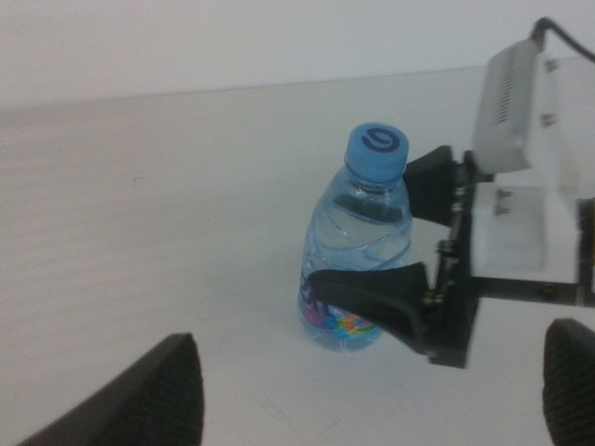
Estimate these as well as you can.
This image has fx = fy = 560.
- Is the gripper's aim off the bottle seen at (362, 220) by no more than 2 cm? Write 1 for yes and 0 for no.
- 0
